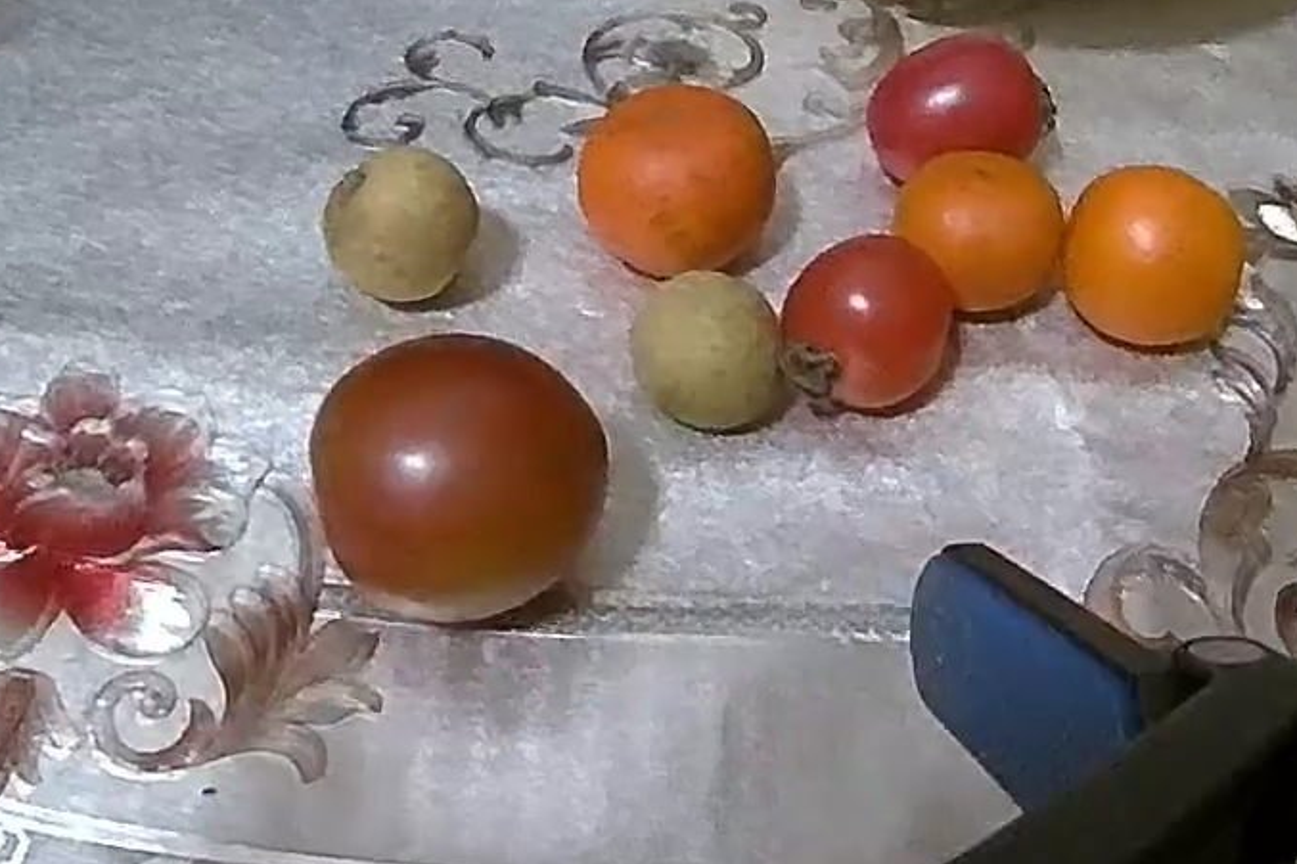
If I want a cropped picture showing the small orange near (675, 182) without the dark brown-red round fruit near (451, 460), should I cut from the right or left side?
left

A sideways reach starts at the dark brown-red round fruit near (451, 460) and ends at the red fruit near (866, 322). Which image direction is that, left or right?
right

